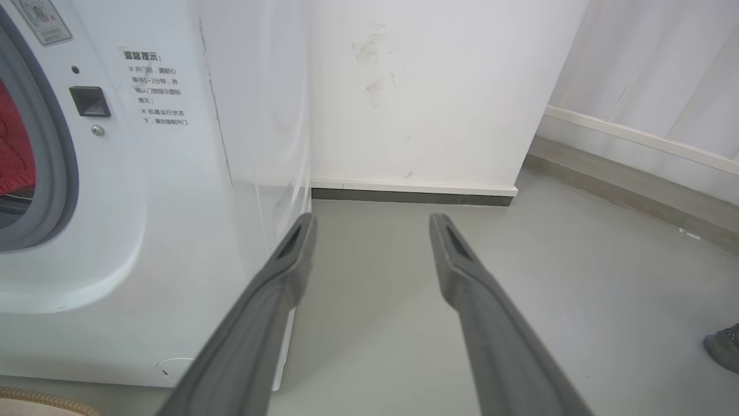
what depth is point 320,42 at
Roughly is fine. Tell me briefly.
The range from the camera to point 320,42 is 0.71 meters.
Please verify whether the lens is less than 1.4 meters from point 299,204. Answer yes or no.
Yes
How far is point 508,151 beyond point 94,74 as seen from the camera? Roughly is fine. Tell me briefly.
Behind point 94,74, at a greater camera distance, sits point 508,151, by 0.69 meters.
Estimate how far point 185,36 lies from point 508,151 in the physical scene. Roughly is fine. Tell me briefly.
The real-world distance between point 508,151 and point 185,36 is approximately 0.90 meters.
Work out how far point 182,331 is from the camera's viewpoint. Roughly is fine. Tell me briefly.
The depth of point 182,331 is 0.35 meters.
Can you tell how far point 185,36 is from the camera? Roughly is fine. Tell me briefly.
Point 185,36 has a depth from the camera of 0.17 meters.
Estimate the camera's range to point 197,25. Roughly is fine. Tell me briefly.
From the viewpoint of this photo, point 197,25 is 0.17 meters away.
